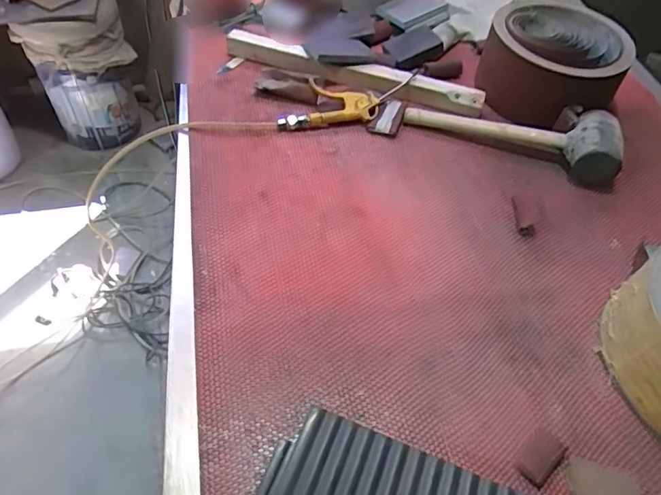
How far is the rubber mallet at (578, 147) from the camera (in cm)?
84.4
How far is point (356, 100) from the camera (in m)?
0.870
